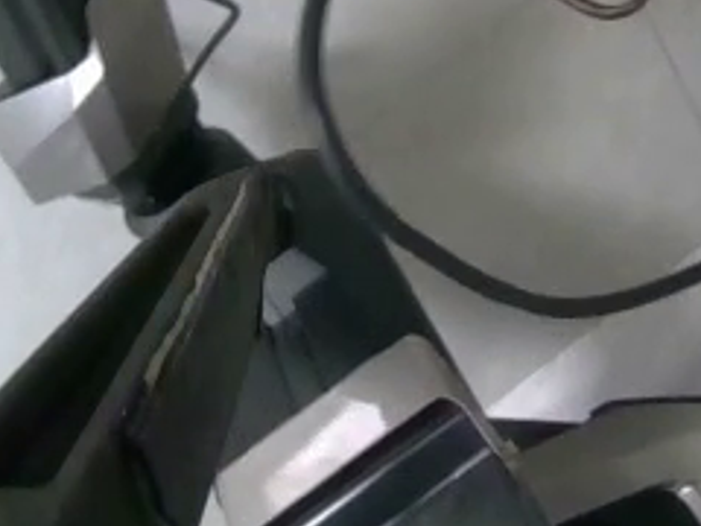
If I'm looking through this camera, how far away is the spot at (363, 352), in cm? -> 71.3 centimetres
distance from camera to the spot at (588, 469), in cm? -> 85.3 centimetres
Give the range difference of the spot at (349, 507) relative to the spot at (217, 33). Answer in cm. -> -26.0 centimetres
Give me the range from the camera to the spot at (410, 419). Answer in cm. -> 64.7 centimetres
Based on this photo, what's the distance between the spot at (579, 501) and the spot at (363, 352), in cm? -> 26.8 centimetres
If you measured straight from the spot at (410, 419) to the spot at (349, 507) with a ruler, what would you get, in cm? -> 6.7 centimetres
